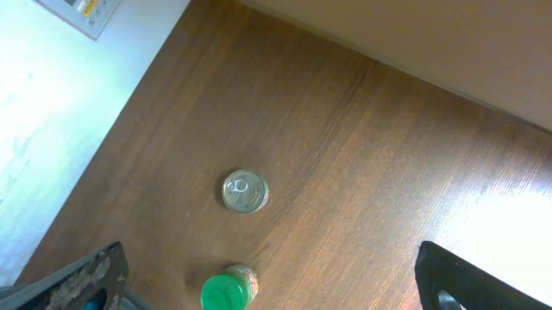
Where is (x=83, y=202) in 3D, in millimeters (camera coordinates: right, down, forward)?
(-398, 102, 581)

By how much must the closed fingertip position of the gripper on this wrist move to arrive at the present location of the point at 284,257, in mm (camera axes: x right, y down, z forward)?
(18, 140, 377)

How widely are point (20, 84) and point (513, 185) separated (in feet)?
2.494

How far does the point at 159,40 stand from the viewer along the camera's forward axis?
59.5 centimetres

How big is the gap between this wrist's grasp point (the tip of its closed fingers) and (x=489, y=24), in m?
0.388

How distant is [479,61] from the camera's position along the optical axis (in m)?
0.378

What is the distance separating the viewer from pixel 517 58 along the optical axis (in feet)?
1.129

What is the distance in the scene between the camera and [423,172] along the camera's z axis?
449 millimetres

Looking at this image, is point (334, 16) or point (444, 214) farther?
point (334, 16)

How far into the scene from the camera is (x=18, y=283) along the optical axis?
22.95 inches

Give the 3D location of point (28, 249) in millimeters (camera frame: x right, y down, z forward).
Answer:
(-509, 198, 575)

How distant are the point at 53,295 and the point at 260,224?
17.19 inches

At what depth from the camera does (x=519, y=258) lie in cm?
40.1

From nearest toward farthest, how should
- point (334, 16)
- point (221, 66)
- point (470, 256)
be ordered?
point (470, 256)
point (334, 16)
point (221, 66)

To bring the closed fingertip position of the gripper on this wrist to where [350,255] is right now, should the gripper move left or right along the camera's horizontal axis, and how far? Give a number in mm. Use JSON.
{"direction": "right", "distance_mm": 125}

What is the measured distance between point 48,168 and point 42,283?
588mm

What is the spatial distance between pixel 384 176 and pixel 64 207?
0.646 meters

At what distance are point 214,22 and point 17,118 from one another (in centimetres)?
38.7

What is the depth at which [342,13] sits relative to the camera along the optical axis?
0.448 metres

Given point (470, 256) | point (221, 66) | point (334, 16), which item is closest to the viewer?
point (470, 256)

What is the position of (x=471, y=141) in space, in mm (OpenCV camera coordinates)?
(315, -20, 442)

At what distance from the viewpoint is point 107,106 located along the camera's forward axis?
0.567m

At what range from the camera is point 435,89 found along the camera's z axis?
1.535 ft

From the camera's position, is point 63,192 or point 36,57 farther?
point 63,192

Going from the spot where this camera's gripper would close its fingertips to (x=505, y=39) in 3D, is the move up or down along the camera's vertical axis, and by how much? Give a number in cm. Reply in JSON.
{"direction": "up", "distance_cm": 17.1}

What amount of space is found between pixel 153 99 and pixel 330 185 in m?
0.403
